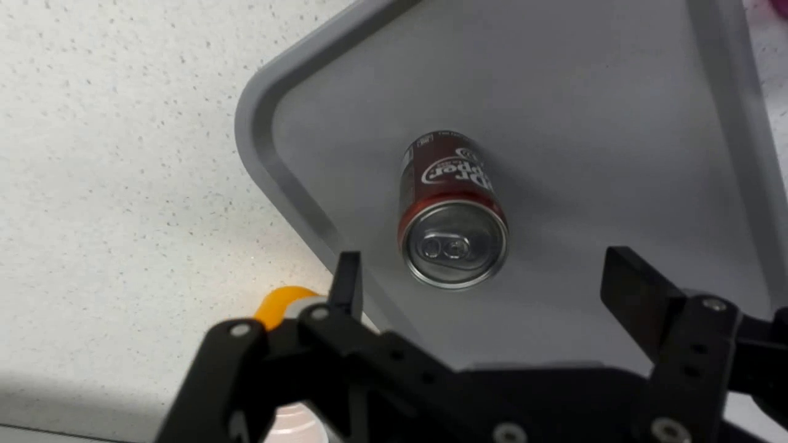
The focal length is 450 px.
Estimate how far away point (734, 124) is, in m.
0.297
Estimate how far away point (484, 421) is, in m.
0.073
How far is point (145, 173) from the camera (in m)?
0.327
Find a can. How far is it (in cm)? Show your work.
Pixel: (452, 229)
Endpoints: (397, 229), (493, 193)
Size in the image = √((493 - 397)² + (229 - 193)²) = 103 px
Actual size ≈ 5.2 cm
Depth = focal length · actual size / size in the image = 450 · 5.2 / 103 = 22.7 cm
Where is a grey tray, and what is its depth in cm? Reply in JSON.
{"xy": [600, 91], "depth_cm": 29.0}
